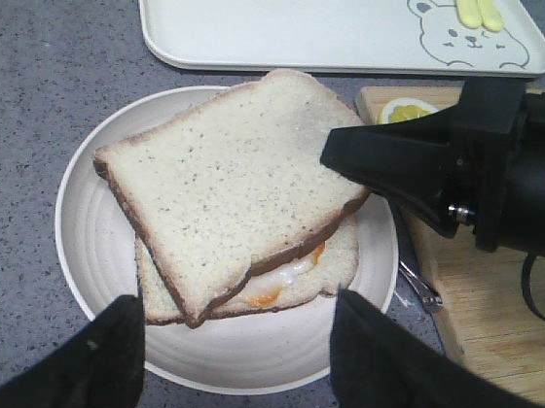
**The round white plate at (272, 352) is the target. Which way does the yellow lemon at (403, 109) have to move in the image to reach it, right or left?**
left

**Going from the round white plate at (272, 352) to the bread at (228, 194), what are the camera-frame left/right, up/down and forward/back distances? Report lengths in millimeters.**
25 left, 86 up and 4 back

**Is the bread at (228, 194) less than 300 mm wide? Answer yes or no.**
yes

**Determine whether the yellow lemon at (403, 109) is down or up from the round white plate at (272, 352) in the image.**
up

